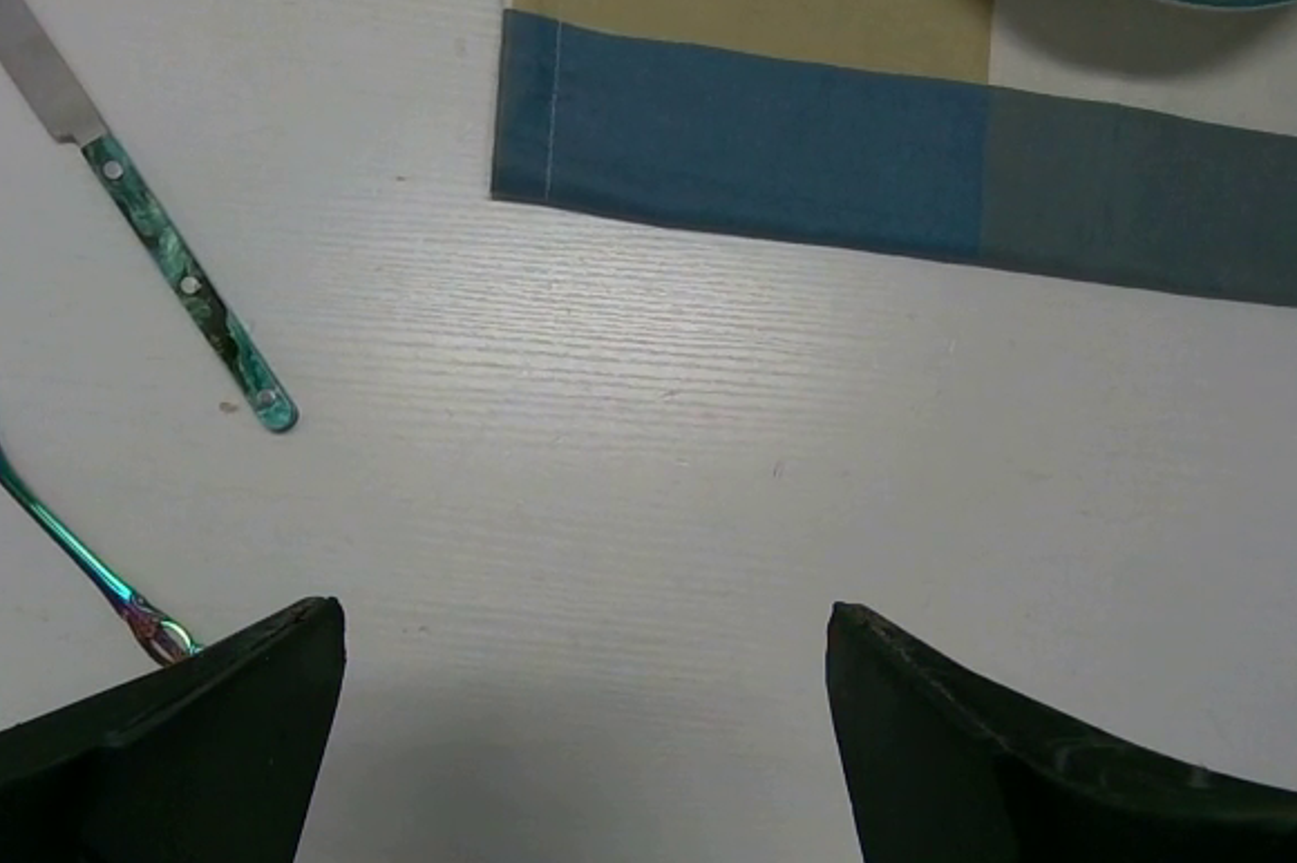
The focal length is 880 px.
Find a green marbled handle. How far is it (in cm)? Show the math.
Location: (222, 329)
Endpoints: (95, 141), (289, 428)
Apparent size = sqrt((289 - 95)**2 + (428 - 141)**2) = 346 px
Real size ~ 11.8 cm
Depth = focal length * real size / apparent size = 880 * 11.8 / 346 = 30.0 cm
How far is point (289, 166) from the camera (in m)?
0.309
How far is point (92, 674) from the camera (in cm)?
31.0
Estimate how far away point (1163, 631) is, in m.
0.350
